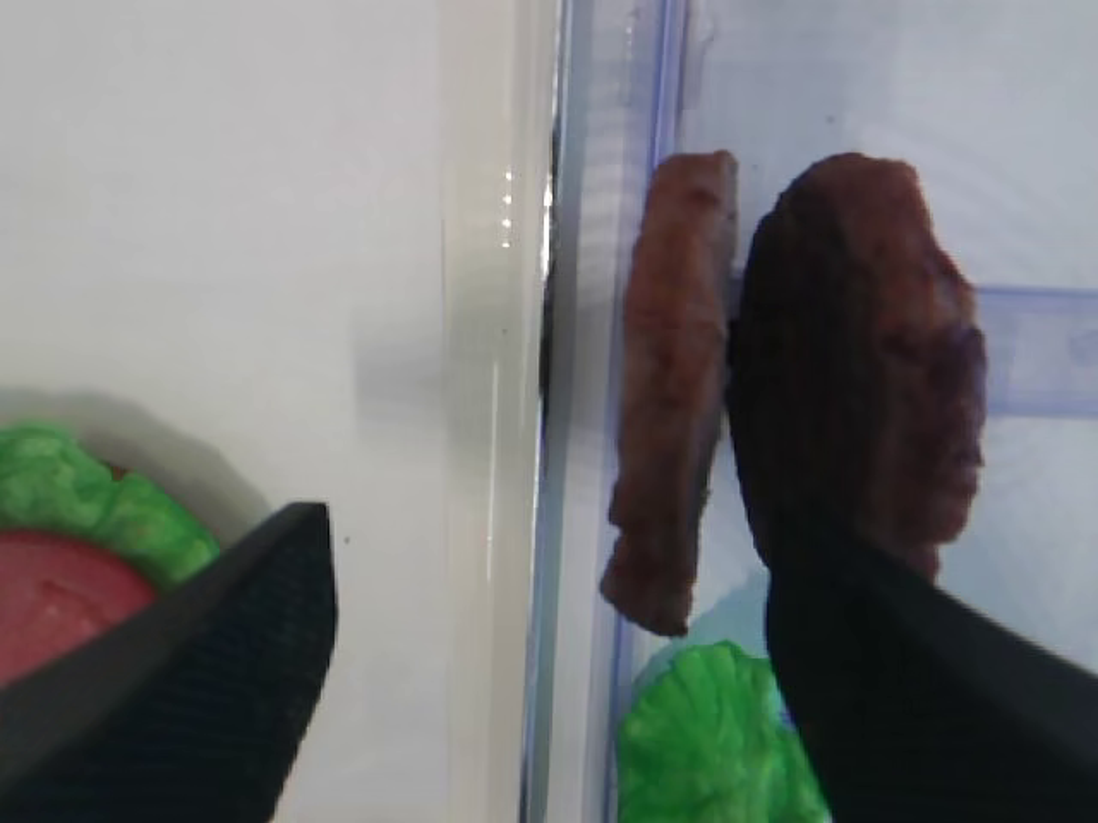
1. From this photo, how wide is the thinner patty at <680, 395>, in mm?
15 mm
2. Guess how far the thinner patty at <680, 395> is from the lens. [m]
0.13 m
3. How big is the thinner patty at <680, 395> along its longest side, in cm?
8 cm
